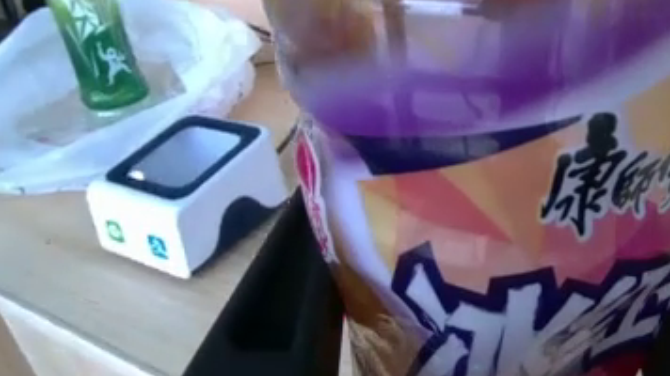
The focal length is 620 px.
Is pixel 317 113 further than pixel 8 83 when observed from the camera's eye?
No

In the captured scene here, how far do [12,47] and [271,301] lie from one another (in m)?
0.705

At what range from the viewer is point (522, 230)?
68 mm

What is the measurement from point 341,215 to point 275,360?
0.066 feet

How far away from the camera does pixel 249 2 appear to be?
0.894 m

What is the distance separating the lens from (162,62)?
754 mm

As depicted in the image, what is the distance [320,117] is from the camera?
2.90 inches

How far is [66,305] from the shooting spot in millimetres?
458

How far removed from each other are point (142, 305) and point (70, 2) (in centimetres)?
34.9

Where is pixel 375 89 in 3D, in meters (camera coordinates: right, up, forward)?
(0.004, 0.010, 0.065)

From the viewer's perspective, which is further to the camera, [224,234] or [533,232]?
[224,234]

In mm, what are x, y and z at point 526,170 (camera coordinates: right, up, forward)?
(20, 2, 64)

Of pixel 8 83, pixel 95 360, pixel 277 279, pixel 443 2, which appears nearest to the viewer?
pixel 443 2

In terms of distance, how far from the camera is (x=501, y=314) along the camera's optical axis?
74 mm

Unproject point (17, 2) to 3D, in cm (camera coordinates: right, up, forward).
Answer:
(-49.2, 29.2, 107.6)

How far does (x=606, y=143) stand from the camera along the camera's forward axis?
0.062 meters

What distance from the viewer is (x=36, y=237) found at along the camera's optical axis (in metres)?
0.540

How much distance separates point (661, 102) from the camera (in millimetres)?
61

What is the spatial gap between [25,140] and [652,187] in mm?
715

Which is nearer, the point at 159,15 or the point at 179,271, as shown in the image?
the point at 179,271

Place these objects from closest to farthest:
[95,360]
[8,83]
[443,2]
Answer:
[443,2] < [95,360] < [8,83]

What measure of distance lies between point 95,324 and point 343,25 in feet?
1.360
